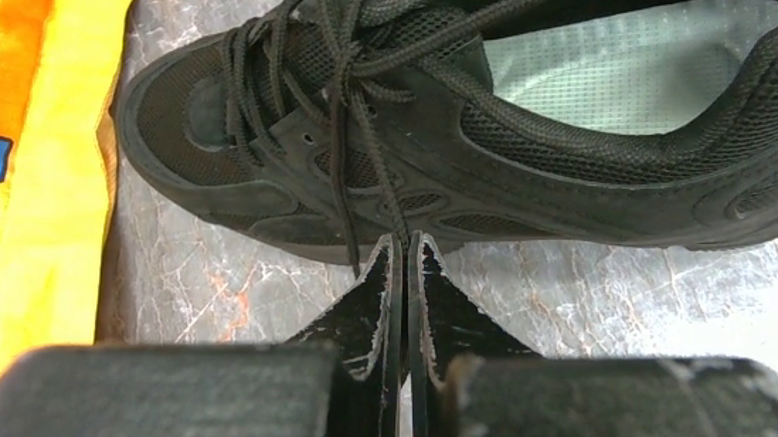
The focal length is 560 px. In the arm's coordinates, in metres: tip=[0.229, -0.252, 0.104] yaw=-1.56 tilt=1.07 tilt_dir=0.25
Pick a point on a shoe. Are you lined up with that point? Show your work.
Shoe: at (635, 84)
Where the gripper would land, going straight down: (500, 251)
Error right in the image ~ 0.059 m
Error up in the image ~ 0.051 m
Image right, in the arm's axes = (cos(yaw), sin(yaw)) = (cos(-1.56), sin(-1.56)) = (0.011, -1.000)
Image up, in the arm's axes = (-sin(yaw), cos(yaw)) = (1.000, 0.011)
Move = error right * image right + error up * image up = 0.059 * (0.011, -1.000) + 0.051 * (1.000, 0.011) = (0.052, -0.058) m
Goal = tip + move = (0.229, -0.252) + (0.052, -0.058) = (0.281, -0.310) m
Distance to move = sqrt(0.052**2 + (-0.058)**2) = 0.078 m
Lined up (within 0.02 m)? 0.078 >= 0.02, so no
